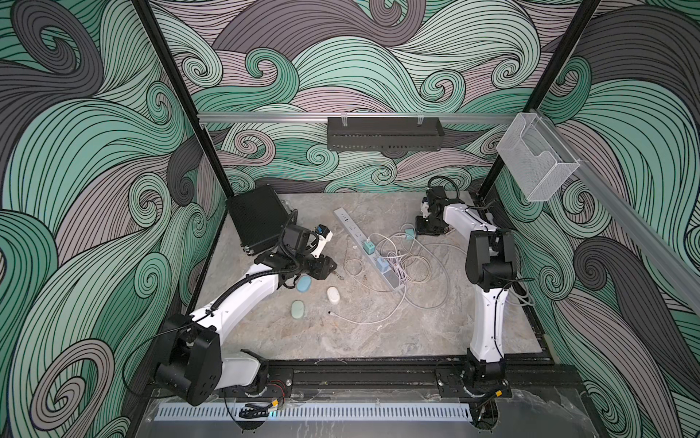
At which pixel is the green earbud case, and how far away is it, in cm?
(298, 307), 87.5 cm
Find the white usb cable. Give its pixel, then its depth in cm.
(378, 290), 93.3 cm
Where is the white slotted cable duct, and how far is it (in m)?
(219, 414), 0.707 m
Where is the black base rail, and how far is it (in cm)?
(444, 376), 75.2 cm
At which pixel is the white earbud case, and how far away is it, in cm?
(333, 294), 90.2 cm
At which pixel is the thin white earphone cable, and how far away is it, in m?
(344, 260), 1.007 m
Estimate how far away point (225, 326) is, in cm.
45.0
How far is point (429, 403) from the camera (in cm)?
71.9
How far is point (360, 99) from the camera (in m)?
0.925
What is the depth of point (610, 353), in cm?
68.1
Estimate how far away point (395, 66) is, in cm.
85.7
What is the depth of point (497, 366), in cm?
64.5
